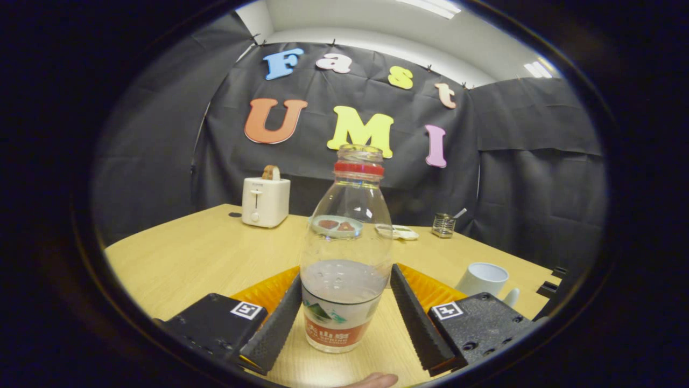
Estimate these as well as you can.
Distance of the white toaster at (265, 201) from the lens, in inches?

18.7 inches

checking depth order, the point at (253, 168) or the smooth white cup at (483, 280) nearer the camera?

The smooth white cup at (483, 280)

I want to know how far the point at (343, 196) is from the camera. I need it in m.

0.105 metres

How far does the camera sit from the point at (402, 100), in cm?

90.3 centimetres

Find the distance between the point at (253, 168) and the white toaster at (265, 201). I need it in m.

0.367 metres

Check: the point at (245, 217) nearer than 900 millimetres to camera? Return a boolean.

True

